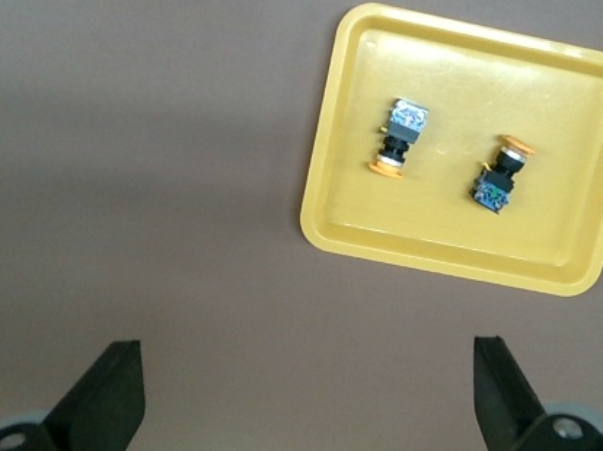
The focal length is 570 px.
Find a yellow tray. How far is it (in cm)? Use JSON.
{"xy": [573, 101], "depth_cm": 60.8}
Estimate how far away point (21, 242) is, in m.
0.625
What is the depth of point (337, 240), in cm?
60.3
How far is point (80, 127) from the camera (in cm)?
60.7
